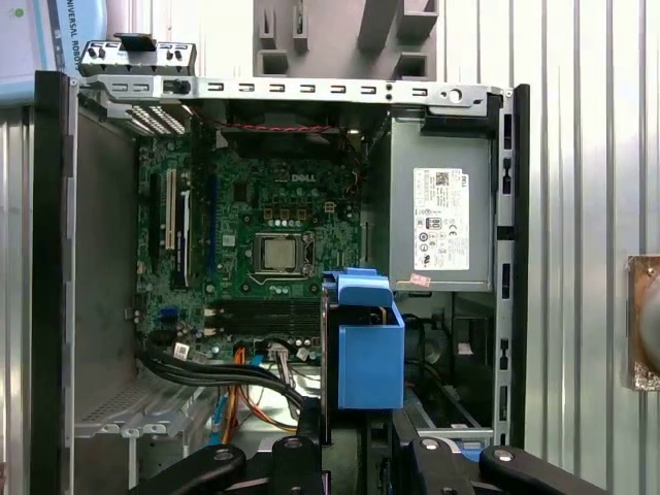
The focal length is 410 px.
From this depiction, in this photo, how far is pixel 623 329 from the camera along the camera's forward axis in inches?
18.79

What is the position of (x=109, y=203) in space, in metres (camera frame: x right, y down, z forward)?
(-0.211, -0.047, 0.388)

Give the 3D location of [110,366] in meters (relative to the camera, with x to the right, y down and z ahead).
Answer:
(-0.215, 0.112, 0.396)

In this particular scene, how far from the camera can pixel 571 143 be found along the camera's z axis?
476 millimetres

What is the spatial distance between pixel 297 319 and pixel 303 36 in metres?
0.304

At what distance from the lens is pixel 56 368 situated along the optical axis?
11.30 inches

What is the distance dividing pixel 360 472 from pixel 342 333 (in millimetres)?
46

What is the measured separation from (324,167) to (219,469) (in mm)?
381

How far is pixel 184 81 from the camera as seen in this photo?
28.9 centimetres

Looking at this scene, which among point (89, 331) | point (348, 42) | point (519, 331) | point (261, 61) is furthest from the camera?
point (348, 42)

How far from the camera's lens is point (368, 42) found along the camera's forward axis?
0.449 metres

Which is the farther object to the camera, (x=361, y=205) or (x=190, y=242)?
(x=361, y=205)

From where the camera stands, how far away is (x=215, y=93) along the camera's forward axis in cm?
29.0

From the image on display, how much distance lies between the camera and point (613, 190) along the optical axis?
47.7 cm

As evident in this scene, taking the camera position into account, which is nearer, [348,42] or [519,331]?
[519,331]

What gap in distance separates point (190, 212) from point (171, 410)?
0.175 metres

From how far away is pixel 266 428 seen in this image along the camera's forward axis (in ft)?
1.518

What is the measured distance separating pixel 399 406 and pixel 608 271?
1.547ft

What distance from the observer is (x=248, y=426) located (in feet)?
1.516

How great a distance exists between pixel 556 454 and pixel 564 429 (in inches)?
1.22

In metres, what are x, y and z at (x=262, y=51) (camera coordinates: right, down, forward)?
(-0.070, -0.209, 0.419)

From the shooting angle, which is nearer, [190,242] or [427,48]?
[190,242]

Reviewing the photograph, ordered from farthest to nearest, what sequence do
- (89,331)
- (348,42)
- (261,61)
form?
(348,42) → (261,61) → (89,331)
